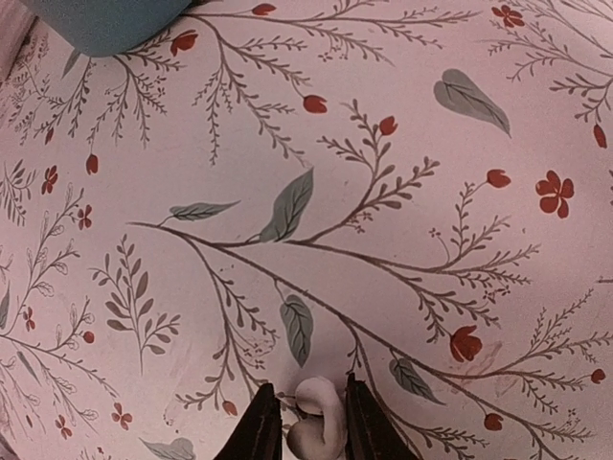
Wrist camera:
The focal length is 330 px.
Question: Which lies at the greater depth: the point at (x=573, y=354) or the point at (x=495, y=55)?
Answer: point at (x=495, y=55)

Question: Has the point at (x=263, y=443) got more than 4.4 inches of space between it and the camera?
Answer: No

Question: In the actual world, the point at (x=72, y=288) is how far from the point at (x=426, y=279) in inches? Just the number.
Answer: 6.0

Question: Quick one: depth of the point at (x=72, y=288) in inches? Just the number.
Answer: 5.0

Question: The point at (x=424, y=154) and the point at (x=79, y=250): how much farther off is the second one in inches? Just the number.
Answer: 1.0

